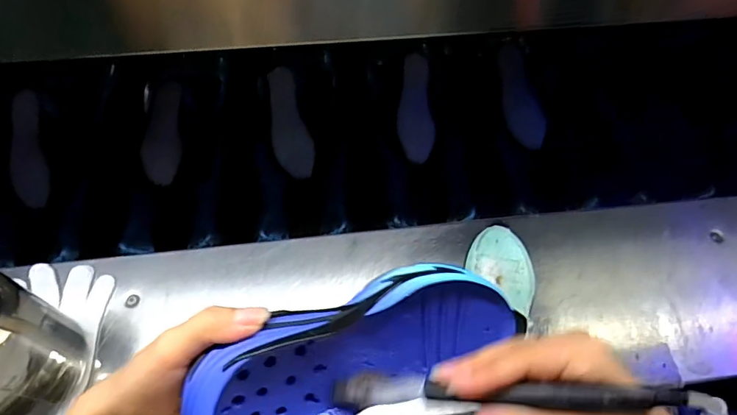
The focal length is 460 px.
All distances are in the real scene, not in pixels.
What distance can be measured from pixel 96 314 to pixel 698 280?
0.760 metres

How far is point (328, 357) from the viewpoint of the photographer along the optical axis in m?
0.269

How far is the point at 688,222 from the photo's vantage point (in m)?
0.647

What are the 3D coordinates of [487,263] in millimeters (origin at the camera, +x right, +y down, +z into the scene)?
(149, 70, 581)

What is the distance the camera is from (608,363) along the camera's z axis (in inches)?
9.40

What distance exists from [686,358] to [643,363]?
5.7 cm

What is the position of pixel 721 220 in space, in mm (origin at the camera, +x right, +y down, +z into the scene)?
(503, 18, 660)

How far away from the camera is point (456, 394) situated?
0.815ft

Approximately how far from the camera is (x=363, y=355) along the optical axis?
11.09 inches

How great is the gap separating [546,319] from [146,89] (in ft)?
2.393

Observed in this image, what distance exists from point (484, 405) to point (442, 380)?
2.6 cm

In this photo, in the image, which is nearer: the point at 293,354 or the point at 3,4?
the point at 293,354

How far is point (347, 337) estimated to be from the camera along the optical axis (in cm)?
27.1

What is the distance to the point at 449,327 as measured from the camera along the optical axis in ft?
1.047

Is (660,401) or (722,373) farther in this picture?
(722,373)

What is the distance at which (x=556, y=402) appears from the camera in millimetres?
238

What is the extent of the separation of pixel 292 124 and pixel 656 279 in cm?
56.1

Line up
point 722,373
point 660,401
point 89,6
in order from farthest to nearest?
point 89,6, point 722,373, point 660,401

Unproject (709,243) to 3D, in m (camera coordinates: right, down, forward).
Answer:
(0.467, 0.050, 0.635)

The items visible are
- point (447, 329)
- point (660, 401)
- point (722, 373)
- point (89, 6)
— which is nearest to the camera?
point (660, 401)

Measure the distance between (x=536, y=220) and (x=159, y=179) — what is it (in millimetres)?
541

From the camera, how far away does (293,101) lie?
0.749 m

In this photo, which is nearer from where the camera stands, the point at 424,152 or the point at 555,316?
the point at 555,316
